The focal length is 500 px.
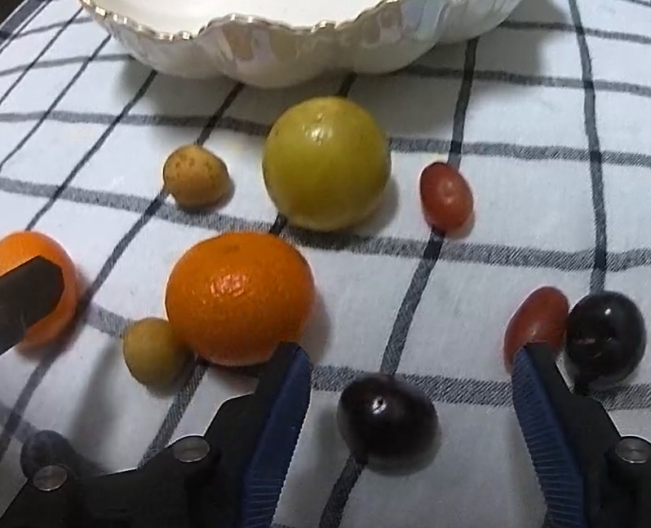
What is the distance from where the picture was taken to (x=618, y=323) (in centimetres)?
12.7

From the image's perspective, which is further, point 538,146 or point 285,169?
point 538,146

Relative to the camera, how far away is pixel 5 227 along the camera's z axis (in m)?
0.220

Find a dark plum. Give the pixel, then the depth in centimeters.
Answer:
[387,420], 12.8 centimeters

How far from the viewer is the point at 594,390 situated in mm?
139

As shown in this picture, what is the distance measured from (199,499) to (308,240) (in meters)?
0.125

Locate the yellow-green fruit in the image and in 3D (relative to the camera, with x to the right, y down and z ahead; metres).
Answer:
(325, 161), at (0.000, -0.033, 0.163)

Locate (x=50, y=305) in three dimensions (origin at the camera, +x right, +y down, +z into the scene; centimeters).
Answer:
(-9.7, 1.6, 15.8)

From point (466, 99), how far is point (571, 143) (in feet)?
0.178

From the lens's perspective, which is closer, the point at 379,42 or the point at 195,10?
the point at 379,42

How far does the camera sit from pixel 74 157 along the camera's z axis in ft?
0.788

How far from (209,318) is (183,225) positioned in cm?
7.5

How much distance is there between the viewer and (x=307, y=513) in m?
0.136

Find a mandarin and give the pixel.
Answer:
(239, 296)

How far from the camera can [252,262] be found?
0.144 meters

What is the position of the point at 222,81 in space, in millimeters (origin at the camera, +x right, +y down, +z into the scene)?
(-58, -96, 255)

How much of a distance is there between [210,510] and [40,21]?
42.0 centimetres

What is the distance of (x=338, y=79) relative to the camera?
241 millimetres

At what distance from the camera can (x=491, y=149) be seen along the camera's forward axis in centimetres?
20.0

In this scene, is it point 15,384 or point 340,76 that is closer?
point 15,384
